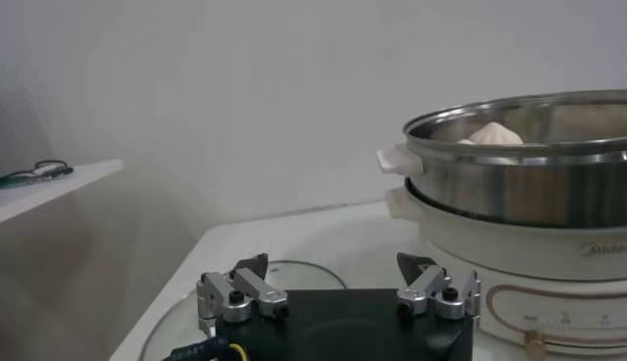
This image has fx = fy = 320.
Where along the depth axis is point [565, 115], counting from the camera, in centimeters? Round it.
44
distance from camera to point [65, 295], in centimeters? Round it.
87
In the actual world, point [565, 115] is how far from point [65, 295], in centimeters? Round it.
119
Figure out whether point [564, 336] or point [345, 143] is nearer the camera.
point [564, 336]
